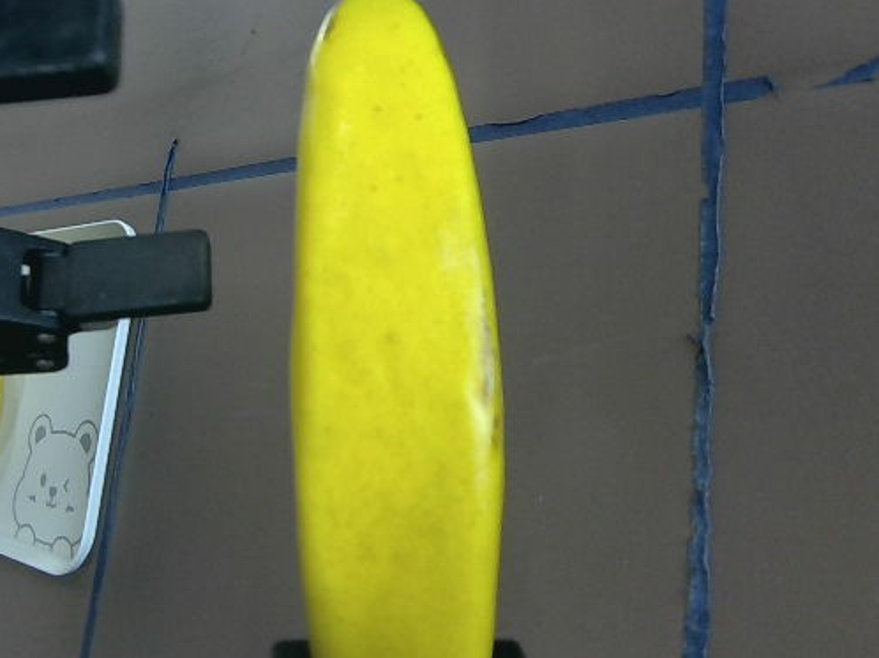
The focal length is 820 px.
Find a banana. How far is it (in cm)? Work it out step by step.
Position in the image: (396, 341)
Endpoints: (292, 335), (496, 327)
Size in the image = √((496 − 292)² + (335 − 327)²) = 204 px
True size ≈ 2.9 cm
Depth = focal length × true size ÷ size in the image = 820 × 2.9 ÷ 204 = 11.7 cm
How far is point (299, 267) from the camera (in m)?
0.12
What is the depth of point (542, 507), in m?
0.37
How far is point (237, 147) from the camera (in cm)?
58.5
